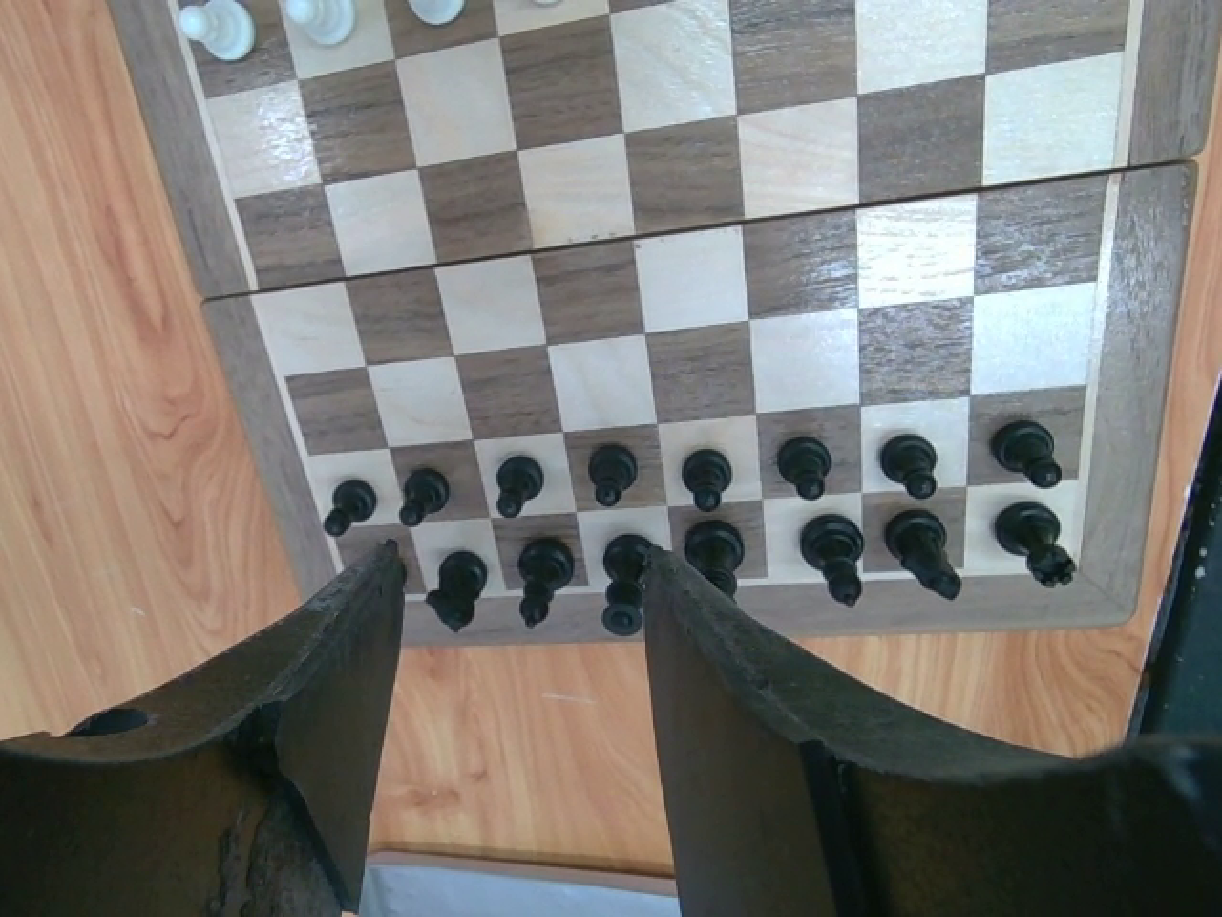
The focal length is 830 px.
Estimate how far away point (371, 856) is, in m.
0.414
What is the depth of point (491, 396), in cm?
27.0
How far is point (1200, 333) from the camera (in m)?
0.245
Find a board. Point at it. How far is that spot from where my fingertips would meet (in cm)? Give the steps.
Where the fingertips would meet: at (522, 563), depth ≈ 14.9 cm
Board: at (934, 316), depth ≈ 23.4 cm
Ahead = object depth - fingertip depth = 23.4 - 14.9 = 8.5 cm
Right of the fingertips ≈ 11.6 cm
Down from the fingertips ≈ -6.0 cm
Distance = √(ahead² + right² + down²) = √(8.5² + 11.6² + (-6.0)²) = 15.6 cm
